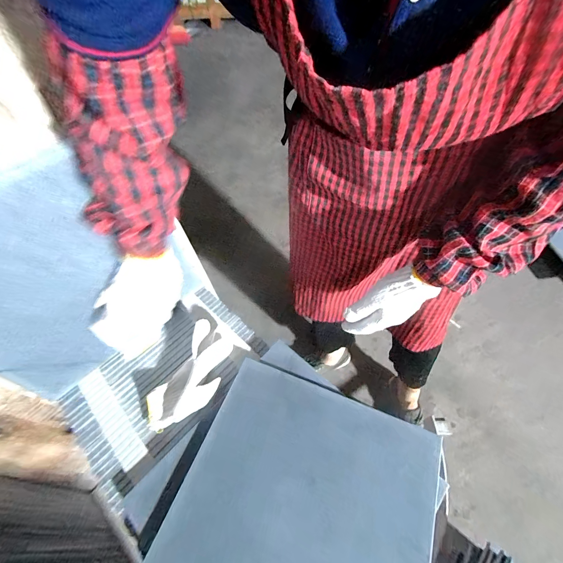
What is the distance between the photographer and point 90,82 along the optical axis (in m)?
0.228

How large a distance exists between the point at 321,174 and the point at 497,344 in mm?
1088

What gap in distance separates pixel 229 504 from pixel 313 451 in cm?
12.3

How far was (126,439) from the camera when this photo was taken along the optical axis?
1.410 feet

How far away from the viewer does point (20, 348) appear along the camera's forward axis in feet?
1.296

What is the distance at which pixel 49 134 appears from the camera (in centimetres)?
34.4

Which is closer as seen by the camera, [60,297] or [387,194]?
[387,194]

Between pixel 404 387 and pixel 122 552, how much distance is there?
0.780 metres

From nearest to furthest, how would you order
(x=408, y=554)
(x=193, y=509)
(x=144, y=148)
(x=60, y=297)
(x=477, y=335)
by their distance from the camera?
(x=144, y=148) < (x=408, y=554) < (x=193, y=509) < (x=60, y=297) < (x=477, y=335)

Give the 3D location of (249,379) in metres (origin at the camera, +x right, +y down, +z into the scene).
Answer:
(-0.049, 0.155, 0.452)

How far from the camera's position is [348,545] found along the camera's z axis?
332mm

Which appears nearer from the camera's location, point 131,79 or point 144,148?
point 131,79

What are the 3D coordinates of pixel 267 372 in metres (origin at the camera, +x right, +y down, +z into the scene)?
(-0.022, 0.146, 0.460)

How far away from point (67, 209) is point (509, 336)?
1442 mm

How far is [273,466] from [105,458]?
0.246 m

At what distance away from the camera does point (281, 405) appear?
0.432m

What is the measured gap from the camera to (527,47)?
14.9 cm

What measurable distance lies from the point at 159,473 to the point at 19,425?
28.6cm

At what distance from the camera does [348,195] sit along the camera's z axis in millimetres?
376

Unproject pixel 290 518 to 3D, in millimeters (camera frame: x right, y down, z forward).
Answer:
(12, 295, 353)

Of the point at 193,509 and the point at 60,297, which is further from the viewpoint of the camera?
the point at 60,297

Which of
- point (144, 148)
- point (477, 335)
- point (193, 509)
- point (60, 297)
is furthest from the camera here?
point (477, 335)

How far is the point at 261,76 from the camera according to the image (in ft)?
6.018
